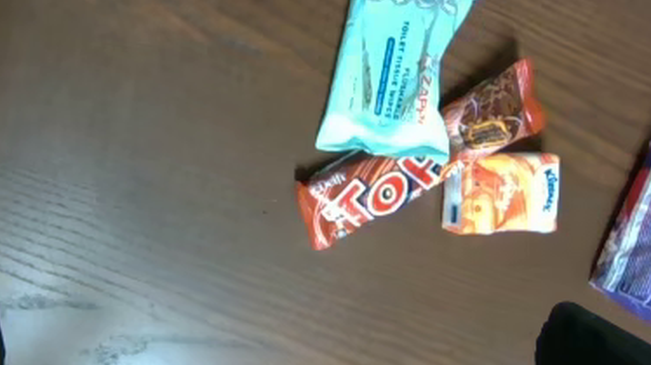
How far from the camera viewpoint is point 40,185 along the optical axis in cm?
33.5

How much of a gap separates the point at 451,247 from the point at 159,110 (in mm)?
225

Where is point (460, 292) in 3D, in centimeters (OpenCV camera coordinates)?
(9.5, 7.8, 42.6)

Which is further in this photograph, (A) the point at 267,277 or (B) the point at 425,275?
(B) the point at 425,275

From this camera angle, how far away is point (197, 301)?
0.37m

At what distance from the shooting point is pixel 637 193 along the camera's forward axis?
432mm

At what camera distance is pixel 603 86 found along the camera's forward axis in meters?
0.43

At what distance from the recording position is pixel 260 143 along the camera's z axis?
1.211 feet

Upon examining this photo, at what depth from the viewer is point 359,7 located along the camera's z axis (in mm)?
349

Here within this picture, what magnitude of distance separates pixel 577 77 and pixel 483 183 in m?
0.12

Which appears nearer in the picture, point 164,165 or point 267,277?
point 164,165

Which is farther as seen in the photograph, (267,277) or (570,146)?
(570,146)

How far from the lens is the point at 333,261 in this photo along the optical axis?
1.297ft

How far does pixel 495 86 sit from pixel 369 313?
177 mm

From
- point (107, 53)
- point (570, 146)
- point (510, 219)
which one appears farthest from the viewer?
point (570, 146)

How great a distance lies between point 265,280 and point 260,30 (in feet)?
0.55

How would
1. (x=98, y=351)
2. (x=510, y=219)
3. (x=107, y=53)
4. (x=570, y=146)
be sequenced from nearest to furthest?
(x=107, y=53)
(x=98, y=351)
(x=510, y=219)
(x=570, y=146)

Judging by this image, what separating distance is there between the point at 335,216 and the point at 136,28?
6.82 inches

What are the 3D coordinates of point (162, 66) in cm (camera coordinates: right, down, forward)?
(-10.3, -7.3, 34.5)

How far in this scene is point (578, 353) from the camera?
0.09 metres

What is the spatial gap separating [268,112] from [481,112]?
0.14 metres

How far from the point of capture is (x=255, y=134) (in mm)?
367

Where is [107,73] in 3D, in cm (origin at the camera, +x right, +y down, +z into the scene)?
(-13.6, -6.7, 33.6)
